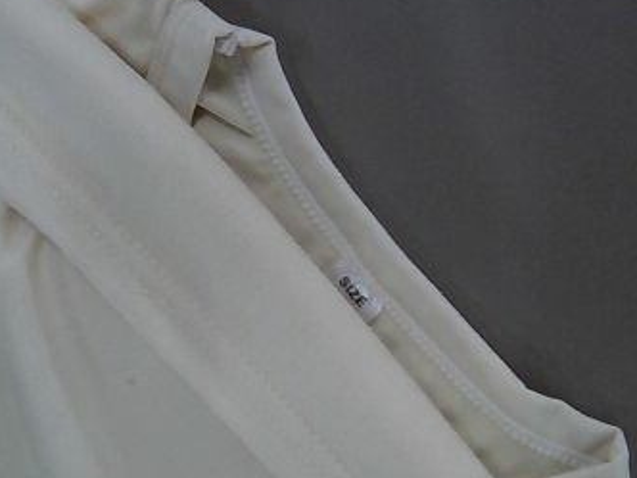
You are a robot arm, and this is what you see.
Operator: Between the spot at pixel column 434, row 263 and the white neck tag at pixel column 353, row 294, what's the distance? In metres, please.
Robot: 0.025 meters.
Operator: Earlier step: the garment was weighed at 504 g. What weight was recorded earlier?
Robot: 504 g
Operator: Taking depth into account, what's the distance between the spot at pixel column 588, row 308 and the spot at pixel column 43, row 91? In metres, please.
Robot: 0.169 meters.
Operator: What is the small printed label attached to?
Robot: The inside edge of the garment
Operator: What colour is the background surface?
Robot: Dark grey
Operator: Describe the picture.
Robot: A cream-coloured garment with a stitched inner edge and a small white label reading "SIZE" lies against a dark grey background.
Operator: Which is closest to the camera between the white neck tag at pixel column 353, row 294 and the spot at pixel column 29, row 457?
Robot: The white neck tag at pixel column 353, row 294.
